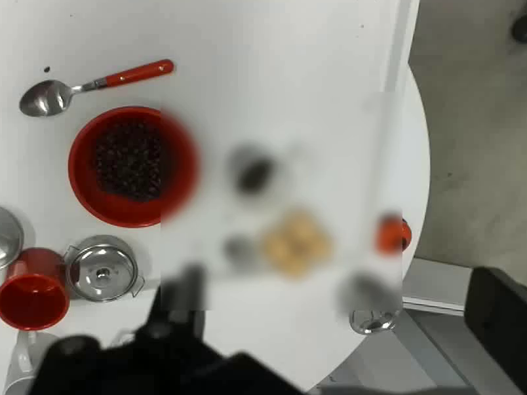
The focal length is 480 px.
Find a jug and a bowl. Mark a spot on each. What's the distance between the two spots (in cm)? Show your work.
Jug: pixel (254, 173), depth ≈ 71.4 cm
Bowl: pixel (82, 159), depth ≈ 62.6 cm
Difference across the image ≈ 22.6 cm
Depth difference = 71.4 - 62.6 = 8.8 cm
Total distance = √(difference across the image² + depth difference²) = √(22.6² + 8.8²) = 24.3 cm
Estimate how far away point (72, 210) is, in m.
0.674
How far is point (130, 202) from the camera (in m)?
0.677
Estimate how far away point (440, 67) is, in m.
1.526
